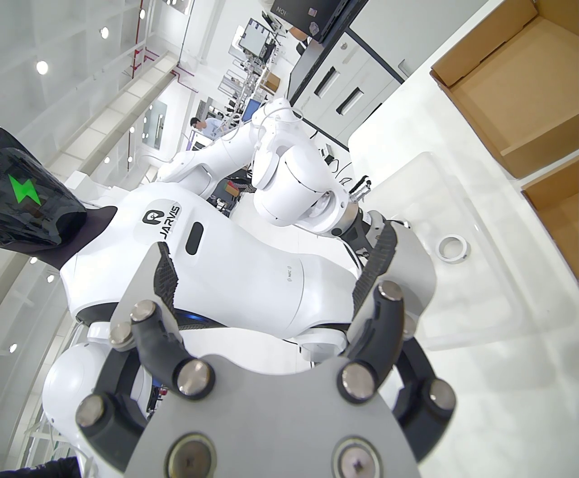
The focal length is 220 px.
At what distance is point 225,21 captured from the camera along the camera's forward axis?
4.22 m

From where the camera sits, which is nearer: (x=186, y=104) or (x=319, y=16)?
(x=319, y=16)

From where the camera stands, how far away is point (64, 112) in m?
3.83

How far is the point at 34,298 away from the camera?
3992 millimetres

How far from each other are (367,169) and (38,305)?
6.26 metres

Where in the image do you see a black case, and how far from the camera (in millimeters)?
[333, 15], 737 millimeters

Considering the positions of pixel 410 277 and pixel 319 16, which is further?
pixel 319 16

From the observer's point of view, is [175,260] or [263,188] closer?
[263,188]

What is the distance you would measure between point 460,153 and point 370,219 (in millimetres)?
270

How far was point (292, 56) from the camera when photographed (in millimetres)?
3746

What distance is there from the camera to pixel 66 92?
3.83m

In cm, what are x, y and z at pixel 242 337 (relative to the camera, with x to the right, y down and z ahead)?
(-39.2, 116.9, 241.7)

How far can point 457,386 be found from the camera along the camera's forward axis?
0.937ft

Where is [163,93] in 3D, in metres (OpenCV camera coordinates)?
(-2.800, -3.448, 5.220)

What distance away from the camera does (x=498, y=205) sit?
31.8 centimetres

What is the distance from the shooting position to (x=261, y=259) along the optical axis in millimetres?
478

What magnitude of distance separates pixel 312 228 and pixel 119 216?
13.27 inches

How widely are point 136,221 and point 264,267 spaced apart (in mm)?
253
